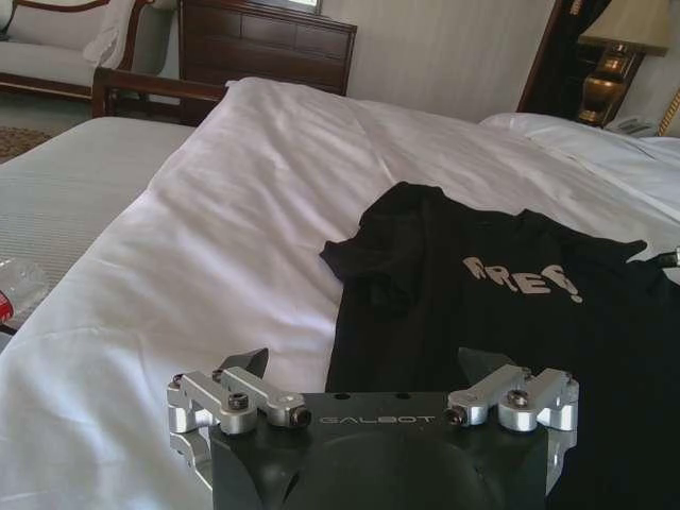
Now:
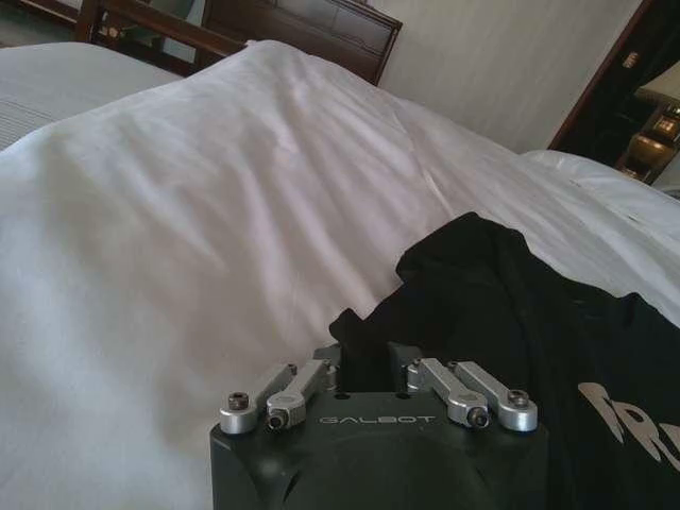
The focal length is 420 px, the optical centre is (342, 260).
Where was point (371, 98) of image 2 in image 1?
[337, 110]
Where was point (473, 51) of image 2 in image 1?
[428, 34]
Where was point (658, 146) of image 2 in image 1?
[608, 84]
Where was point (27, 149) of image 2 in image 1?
[153, 202]
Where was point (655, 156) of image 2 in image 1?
[608, 94]
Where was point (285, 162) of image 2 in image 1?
[283, 177]
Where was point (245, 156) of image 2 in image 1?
[259, 179]
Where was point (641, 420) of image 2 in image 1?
[500, 271]
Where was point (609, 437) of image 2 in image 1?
[471, 276]
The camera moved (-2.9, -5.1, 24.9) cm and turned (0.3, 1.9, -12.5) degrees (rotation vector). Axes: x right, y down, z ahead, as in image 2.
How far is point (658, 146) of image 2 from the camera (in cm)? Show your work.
In image 1: (608, 84)
Lens distortion: small
Without the rotation = (608, 84) rotated by (-0.3, -1.9, 12.5) degrees = (619, 149)
Parallax in x = 619 − 658 = -39 px
Pixels from centre = 619 − 342 = 277 px
Depth = (focal length × move right − pixels from centre × move ahead) / parallax = (420 × (-2.9) − 277 × 24.9) / (-39) = (-1218 − 6897.3) / (-39) = -8115.3 / (-39) = 208.1 cm
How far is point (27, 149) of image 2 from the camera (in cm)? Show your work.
In image 1: (153, 202)
Lens distortion: small
Without the rotation = (153, 202) rotated by (-0.3, -1.9, 12.5) degrees = (153, 162)
Parallax in x = 153 − 27 = 126 px
Pixels from centre = 153 − 342 = -189 px
Depth = (focal length × move right − pixels from centre × move ahead) / parallax = (420 × (-2.9) − (-189) × 24.9) / 126 = (-1218 − (-4706.1)) / 126 = 3488.1 / 126 = 27.7 cm
